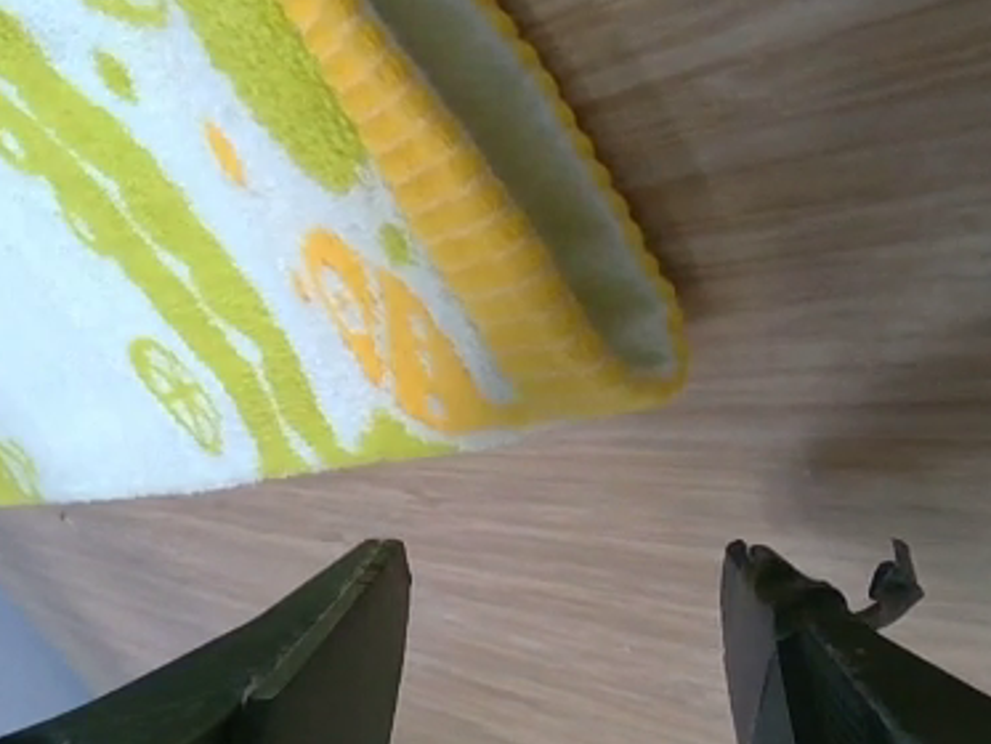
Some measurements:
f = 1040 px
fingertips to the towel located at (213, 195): 3 in
